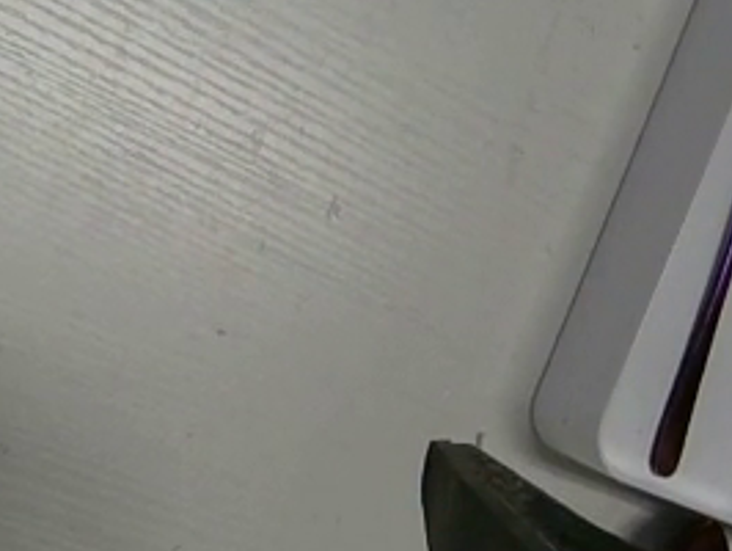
Work out how far the spot at column 262, row 139 is from the camera's viewpoint.
About 331 mm from the camera.

Check whether the distance from the camera to the spot at column 81, row 227 exceeds 700 mm. True or false?
false

please estimate depth for the spot at column 37, row 513
Its depth is about 312 mm.

